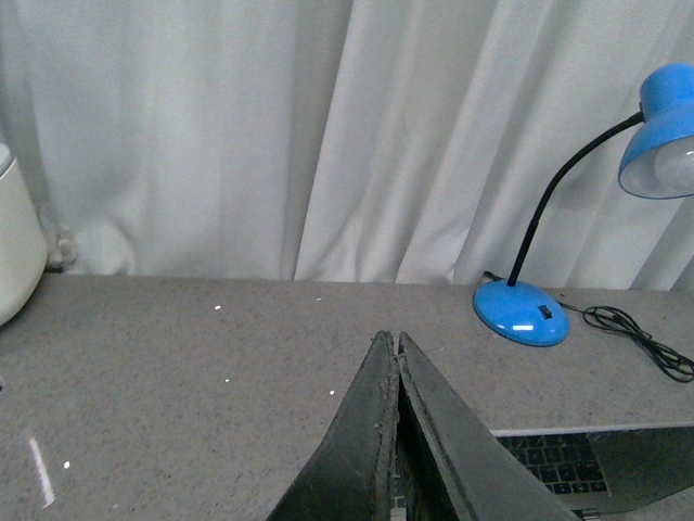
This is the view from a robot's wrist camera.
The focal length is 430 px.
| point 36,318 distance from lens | 20.4in |
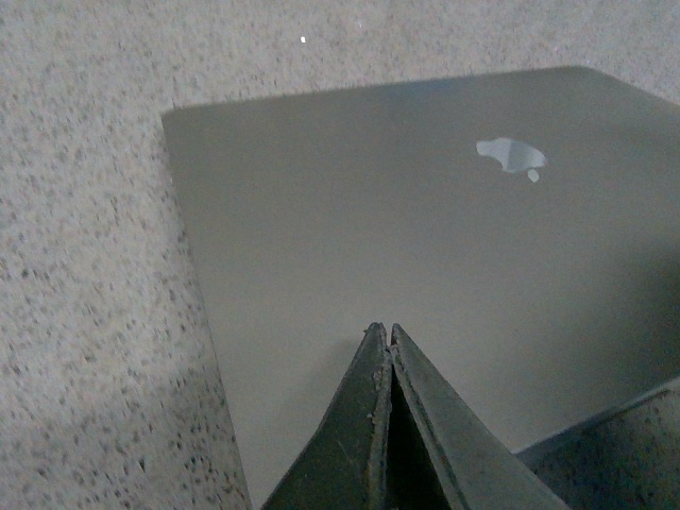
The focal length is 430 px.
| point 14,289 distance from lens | 6.4in |
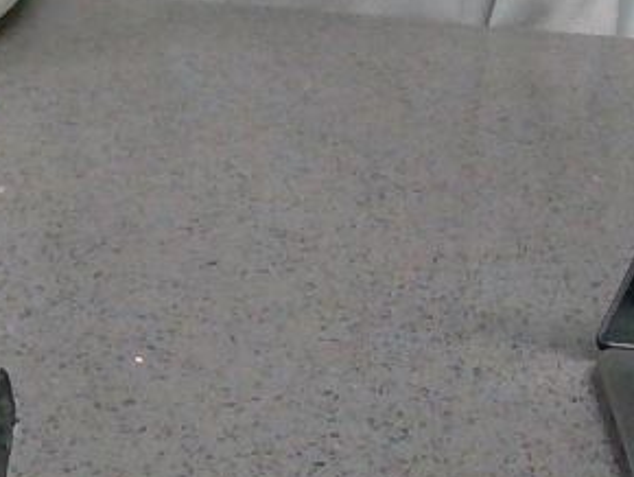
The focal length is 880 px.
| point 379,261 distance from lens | 15.3in |
